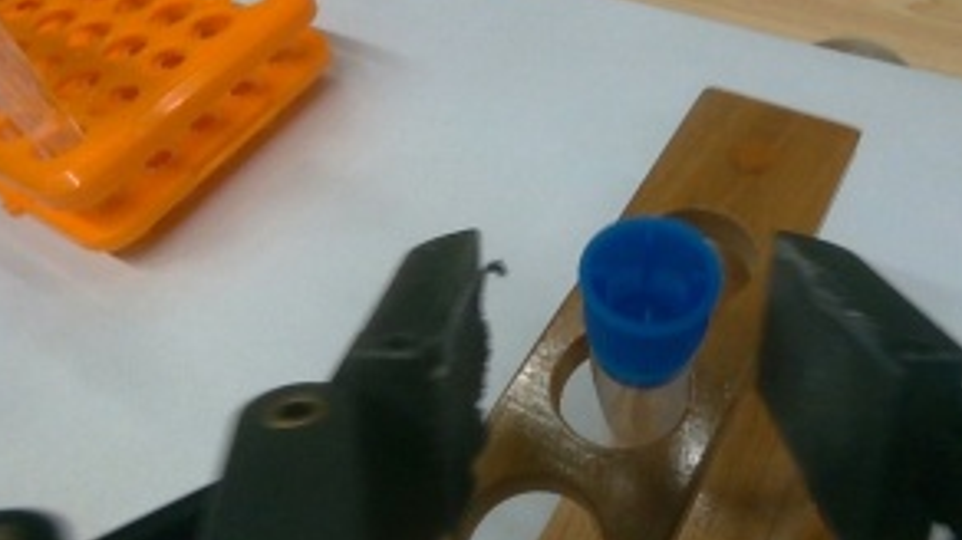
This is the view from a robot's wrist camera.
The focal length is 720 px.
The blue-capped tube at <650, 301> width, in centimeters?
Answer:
Somewhere near 1.4 cm.
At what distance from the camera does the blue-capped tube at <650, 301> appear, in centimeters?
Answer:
Somewhere near 8.8 cm.
